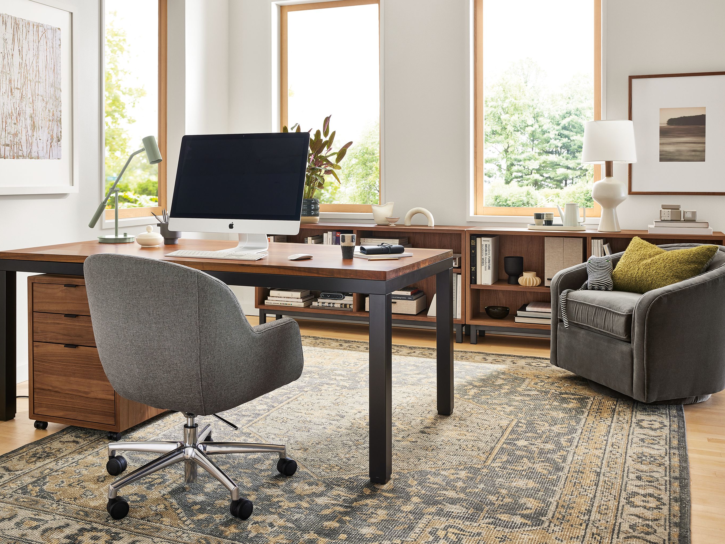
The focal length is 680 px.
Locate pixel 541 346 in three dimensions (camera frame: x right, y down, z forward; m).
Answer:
(1.20, 0.50, 4.60)

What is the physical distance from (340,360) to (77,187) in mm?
1841

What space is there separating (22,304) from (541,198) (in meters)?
3.44

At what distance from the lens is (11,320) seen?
303 cm

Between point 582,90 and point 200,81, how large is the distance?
2.80m

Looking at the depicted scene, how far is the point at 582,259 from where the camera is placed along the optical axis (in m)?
4.43

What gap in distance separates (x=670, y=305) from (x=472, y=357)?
1.39 m

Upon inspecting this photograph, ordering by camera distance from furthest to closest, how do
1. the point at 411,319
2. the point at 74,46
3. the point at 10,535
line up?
the point at 411,319 → the point at 74,46 → the point at 10,535

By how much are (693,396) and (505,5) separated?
307 cm

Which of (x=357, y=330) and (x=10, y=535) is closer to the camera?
(x=10, y=535)

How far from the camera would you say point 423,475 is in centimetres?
245

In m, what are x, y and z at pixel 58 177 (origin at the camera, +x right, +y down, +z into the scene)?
(-1.70, -0.53, 3.79)

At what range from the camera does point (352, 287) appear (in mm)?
2365

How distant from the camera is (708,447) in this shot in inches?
109

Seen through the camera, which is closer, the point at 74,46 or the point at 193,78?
the point at 74,46

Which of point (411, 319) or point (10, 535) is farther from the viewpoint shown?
point (411, 319)

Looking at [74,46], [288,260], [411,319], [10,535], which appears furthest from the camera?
[411,319]

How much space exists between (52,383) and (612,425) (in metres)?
2.43

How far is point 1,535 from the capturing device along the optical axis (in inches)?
78.6

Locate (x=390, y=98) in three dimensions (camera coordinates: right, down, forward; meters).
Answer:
(0.21, -1.31, 5.14)

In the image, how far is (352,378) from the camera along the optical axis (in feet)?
12.3

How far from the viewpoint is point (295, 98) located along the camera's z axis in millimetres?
5599

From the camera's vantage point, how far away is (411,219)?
5115 millimetres
